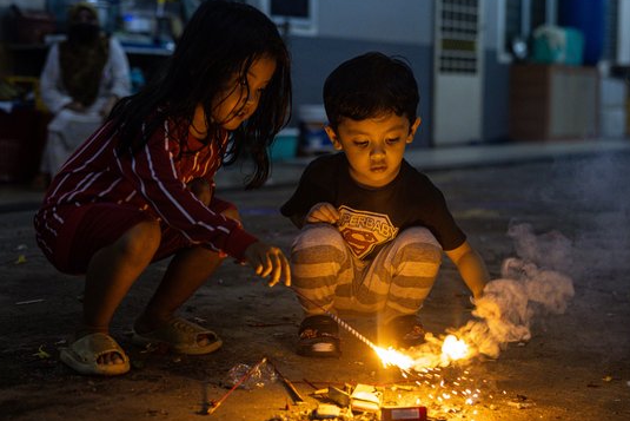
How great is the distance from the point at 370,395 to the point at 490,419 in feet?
1.01

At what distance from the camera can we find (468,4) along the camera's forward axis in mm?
15978

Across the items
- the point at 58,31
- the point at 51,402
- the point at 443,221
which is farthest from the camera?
the point at 58,31

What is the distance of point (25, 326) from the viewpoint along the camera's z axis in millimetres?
3392

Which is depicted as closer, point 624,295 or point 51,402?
point 51,402

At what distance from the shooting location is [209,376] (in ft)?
9.24

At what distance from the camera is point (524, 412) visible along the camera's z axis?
254 cm

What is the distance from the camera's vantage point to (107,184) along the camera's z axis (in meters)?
2.93

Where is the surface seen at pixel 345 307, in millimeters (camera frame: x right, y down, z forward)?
(106, 333, 3365)

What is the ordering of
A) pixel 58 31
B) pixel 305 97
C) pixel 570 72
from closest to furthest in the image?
1. pixel 58 31
2. pixel 305 97
3. pixel 570 72

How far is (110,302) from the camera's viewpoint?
2857 millimetres

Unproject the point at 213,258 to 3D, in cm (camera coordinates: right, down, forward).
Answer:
(-33, 16, 314)

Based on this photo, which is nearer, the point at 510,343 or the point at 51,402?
the point at 51,402

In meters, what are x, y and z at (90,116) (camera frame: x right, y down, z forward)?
(-1.87, -0.78, 8.07)

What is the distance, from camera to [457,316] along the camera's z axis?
3680 mm

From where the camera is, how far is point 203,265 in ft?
10.3

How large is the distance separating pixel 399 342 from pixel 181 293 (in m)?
0.73

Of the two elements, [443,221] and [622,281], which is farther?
[622,281]

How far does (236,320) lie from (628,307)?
1560mm

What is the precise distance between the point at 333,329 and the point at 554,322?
924 mm

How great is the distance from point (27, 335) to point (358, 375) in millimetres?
1155

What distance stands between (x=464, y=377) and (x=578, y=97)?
1593cm

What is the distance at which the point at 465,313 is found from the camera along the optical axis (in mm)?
3737
